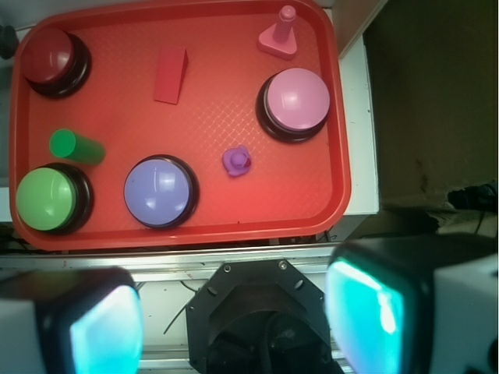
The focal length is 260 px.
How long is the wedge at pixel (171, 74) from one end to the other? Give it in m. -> That's around 0.071 m.
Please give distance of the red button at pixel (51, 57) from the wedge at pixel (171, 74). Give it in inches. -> About 5.6 in, straight-line.
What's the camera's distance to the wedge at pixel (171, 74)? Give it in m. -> It's 0.307 m away.
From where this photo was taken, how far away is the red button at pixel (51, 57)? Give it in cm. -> It's 28.2 cm away.
